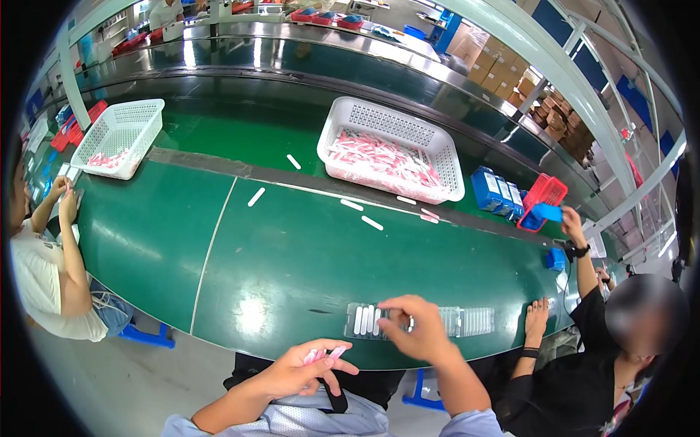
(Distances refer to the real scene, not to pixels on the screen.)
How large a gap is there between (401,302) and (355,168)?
0.302 meters

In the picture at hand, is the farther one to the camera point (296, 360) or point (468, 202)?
point (468, 202)

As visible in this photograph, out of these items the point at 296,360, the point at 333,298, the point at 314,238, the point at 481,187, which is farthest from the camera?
the point at 481,187

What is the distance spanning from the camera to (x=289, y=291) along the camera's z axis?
1.224 feet

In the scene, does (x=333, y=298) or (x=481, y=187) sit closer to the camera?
(x=333, y=298)

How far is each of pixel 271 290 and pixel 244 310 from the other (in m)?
0.064

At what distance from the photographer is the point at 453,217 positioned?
1.814ft

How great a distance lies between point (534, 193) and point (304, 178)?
2.379 ft

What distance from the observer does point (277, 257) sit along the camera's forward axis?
39.6 centimetres

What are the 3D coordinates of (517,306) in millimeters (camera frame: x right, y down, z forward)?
(471, 278, 470)

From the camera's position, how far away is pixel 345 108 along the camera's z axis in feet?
1.926

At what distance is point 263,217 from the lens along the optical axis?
423 mm

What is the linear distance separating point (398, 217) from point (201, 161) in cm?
49.1

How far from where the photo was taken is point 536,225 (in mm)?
616

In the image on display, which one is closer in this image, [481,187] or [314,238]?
[314,238]

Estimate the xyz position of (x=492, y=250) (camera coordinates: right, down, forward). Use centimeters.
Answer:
(39.5, 11.4, 53.8)

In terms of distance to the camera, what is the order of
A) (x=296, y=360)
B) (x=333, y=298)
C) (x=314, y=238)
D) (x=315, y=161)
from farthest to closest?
(x=315, y=161) > (x=314, y=238) > (x=333, y=298) > (x=296, y=360)

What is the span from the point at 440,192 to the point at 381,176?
0.156 metres

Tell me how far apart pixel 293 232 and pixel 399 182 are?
0.258 metres

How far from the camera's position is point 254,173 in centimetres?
46.4

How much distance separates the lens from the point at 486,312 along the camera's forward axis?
43.3 cm

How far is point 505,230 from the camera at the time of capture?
1.963 ft

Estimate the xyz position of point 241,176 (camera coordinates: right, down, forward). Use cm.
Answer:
(-24.7, -7.5, 45.1)
